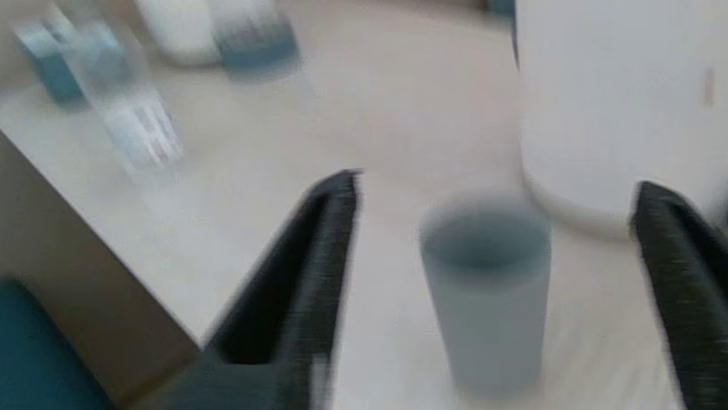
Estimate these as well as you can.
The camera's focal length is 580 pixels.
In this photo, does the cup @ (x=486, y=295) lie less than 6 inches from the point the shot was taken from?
no

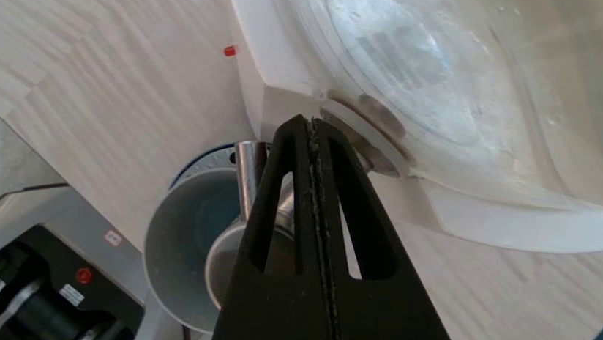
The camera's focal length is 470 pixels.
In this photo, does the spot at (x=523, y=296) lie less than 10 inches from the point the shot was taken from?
no

